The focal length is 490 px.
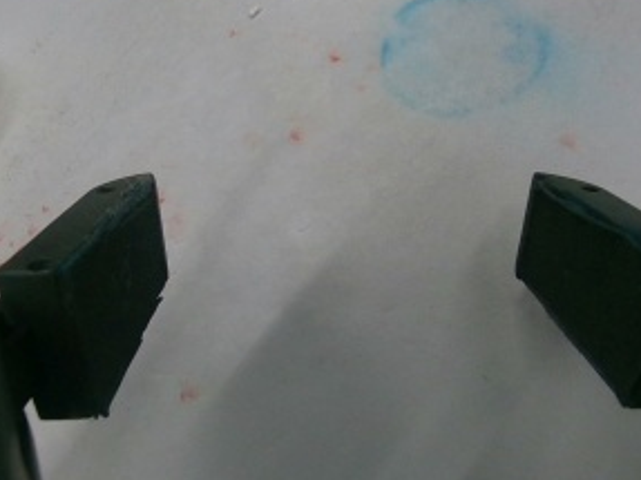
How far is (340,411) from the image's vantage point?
0.107 m

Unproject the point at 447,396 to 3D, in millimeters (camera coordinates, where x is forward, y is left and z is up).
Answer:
(102, -27, -33)

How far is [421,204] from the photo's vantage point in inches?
4.78

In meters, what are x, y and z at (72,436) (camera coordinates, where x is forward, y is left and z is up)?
(0.121, 0.062, -0.050)

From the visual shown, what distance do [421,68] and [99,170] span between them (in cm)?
10.6

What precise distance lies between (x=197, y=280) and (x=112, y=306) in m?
0.047

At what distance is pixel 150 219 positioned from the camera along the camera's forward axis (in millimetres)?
99

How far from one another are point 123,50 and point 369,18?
9.3 centimetres

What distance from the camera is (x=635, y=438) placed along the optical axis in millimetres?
91

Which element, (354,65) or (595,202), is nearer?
(595,202)

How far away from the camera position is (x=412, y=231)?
119mm

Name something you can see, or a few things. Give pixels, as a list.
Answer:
- blue ring (463, 45)

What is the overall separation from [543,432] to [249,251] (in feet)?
0.261

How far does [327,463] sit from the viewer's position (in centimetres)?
10.3

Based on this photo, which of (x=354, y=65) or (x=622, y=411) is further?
(x=354, y=65)

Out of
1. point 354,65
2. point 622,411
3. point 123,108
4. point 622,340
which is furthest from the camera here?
point 123,108

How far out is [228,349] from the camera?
0.392ft

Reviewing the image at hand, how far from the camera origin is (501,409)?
3.88 inches
